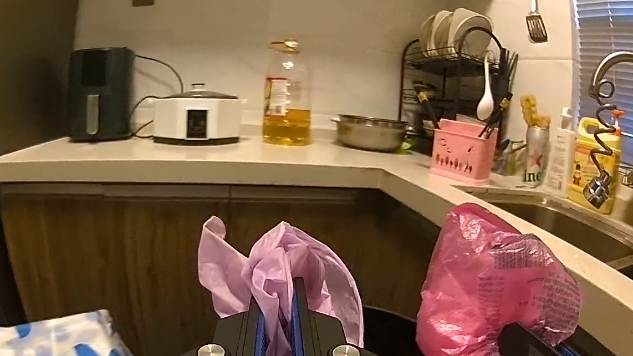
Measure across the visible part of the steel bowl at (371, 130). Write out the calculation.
Physical span ≈ 23.9 cm
Opposite edges: (335, 130), (403, 138)
Apparent span = √((403 - 335)² + (138 - 130)²) = 68 px
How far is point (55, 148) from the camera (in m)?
0.790
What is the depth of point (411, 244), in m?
0.654
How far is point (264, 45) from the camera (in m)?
1.165
